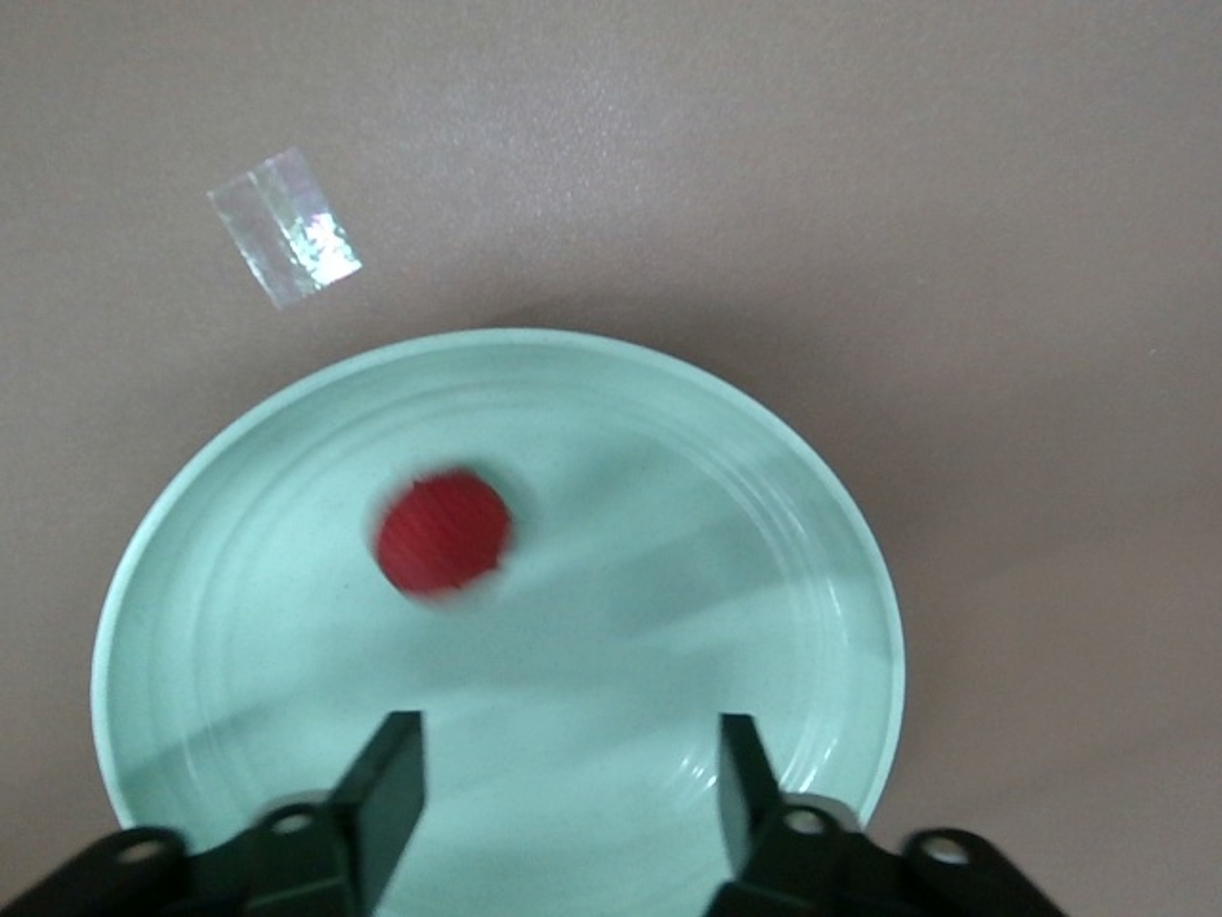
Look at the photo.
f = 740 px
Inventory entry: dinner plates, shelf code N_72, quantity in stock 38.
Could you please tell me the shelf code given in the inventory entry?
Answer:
N_72
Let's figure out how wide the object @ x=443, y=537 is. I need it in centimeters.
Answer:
About 3.2 centimeters across.
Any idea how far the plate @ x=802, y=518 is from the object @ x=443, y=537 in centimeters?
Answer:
About 8.9 centimeters.
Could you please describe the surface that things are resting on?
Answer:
A plain brownish-grey surface.
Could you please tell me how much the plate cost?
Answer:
Sorry, the photo can't show that.
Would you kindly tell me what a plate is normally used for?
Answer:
Serving or holding food.
